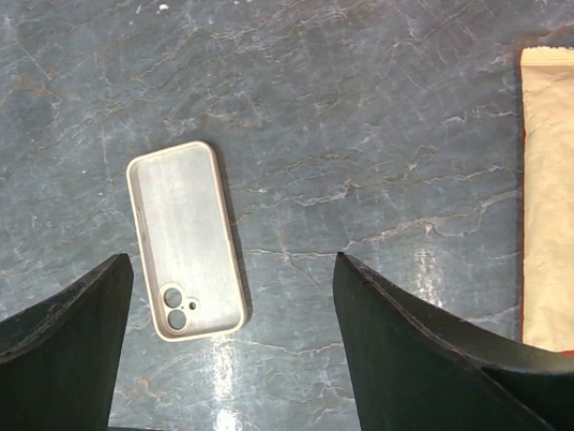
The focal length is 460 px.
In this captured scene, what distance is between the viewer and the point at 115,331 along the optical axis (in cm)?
12.1

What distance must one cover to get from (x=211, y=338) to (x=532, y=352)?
1.020 feet

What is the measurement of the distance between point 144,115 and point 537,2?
0.985 feet

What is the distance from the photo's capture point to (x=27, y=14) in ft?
1.32

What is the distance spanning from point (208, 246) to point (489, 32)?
25.6cm

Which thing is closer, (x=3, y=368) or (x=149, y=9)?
(x=3, y=368)

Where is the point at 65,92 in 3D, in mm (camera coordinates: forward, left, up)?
(393, 198, 110)

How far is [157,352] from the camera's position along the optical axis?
370 millimetres

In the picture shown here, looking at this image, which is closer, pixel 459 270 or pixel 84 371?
pixel 84 371

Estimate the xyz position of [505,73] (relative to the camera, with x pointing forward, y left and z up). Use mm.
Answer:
(333, -149, 98)

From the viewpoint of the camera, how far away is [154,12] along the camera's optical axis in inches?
14.96

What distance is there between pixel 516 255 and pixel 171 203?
255 mm

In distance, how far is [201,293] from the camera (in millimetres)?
365

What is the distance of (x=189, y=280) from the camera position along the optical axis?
0.37m

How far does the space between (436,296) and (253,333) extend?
0.14m

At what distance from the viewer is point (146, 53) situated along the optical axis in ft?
1.25

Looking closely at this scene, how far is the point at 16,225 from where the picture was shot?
39.8cm

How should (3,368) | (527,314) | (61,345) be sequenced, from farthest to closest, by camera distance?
1. (527,314)
2. (61,345)
3. (3,368)

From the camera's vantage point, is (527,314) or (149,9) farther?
(149,9)

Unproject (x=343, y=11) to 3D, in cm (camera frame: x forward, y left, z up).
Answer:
(35.3, -4.2, 15.4)

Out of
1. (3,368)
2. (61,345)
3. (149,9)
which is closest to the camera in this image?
(3,368)

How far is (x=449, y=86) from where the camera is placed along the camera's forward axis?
1.111ft
